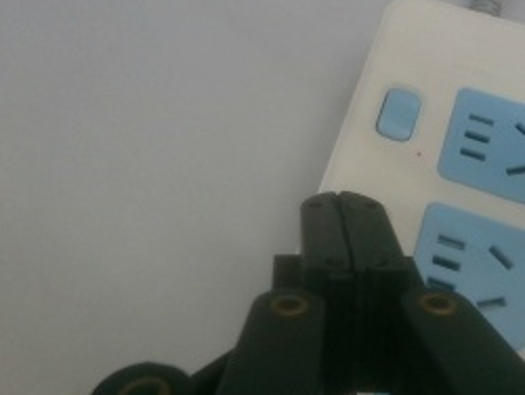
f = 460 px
1. what is distance of the white power strip to the camera
Give it in millimetres.
139 millimetres
2. Do you know how wide the blue switch is in millimetres?
11 millimetres
3. For the log: distance between the blue switch at (397,114) and the white power strip at (442,158) in millimetres?
20 millimetres
